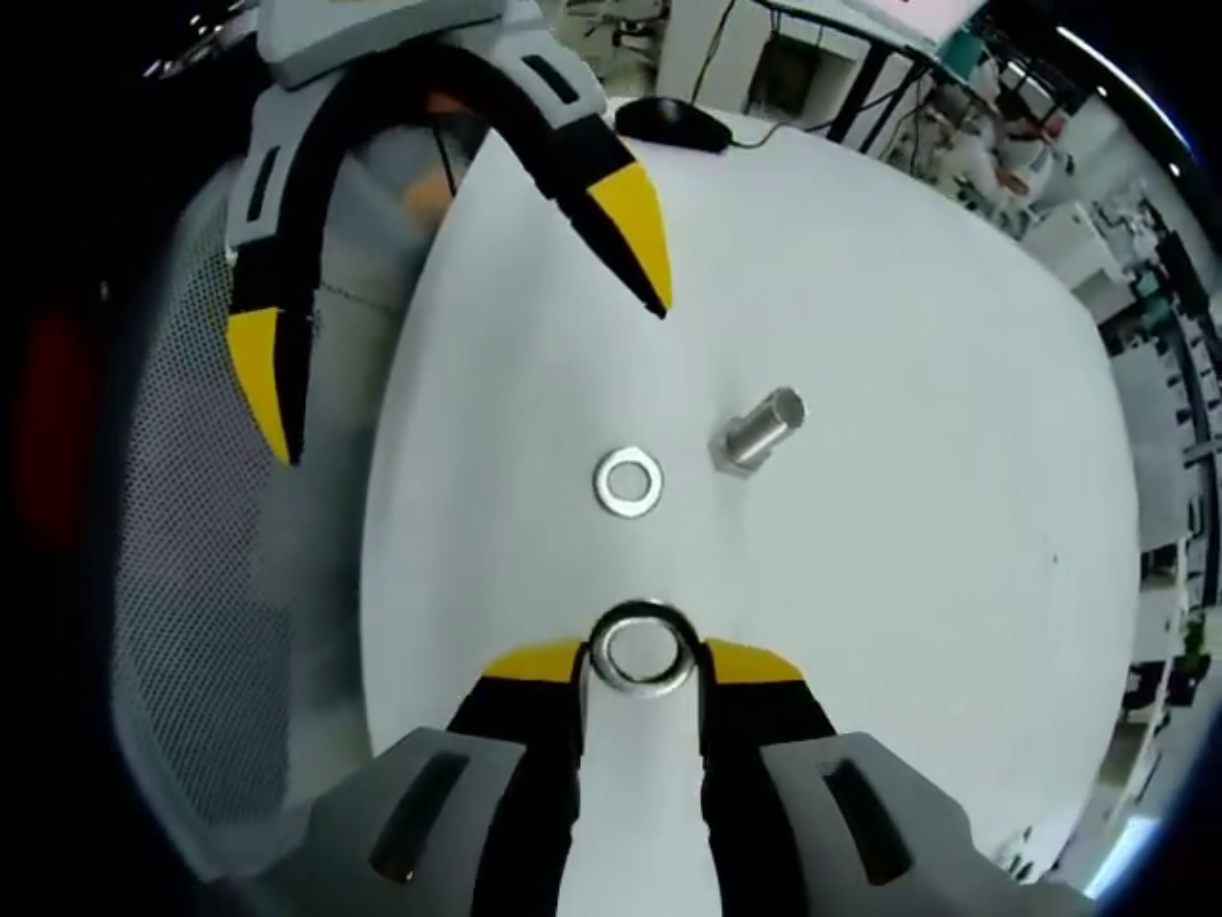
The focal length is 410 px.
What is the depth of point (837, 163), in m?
0.305
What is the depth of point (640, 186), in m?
0.100
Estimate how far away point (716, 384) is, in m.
0.224
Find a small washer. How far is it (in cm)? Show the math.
Pixel: (625, 457)
Edge pixels: (628, 447), (628, 516)
Span in the image = 516 - 447 = 69 px
Real span ≈ 3.5 cm
Distance from the camera = focal length · real span / span in the image = 410 · 3.5 / 69 = 20.8 cm
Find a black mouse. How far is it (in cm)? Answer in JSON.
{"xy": [655, 119], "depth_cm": 26.0}
